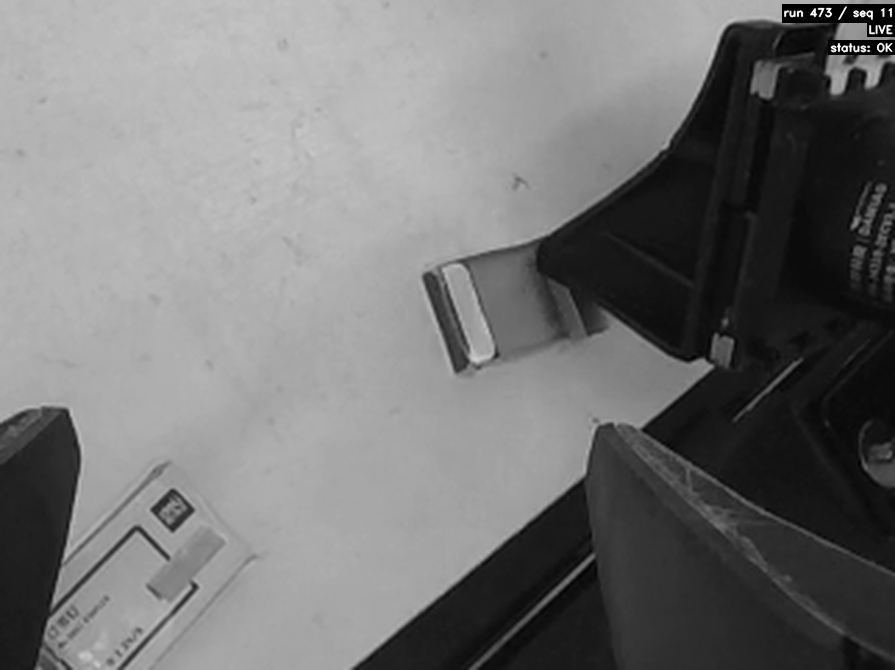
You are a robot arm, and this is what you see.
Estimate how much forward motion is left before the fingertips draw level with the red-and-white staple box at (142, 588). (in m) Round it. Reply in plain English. 0.06 m forward.
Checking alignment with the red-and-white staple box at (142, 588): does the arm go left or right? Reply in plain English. My answer: left.
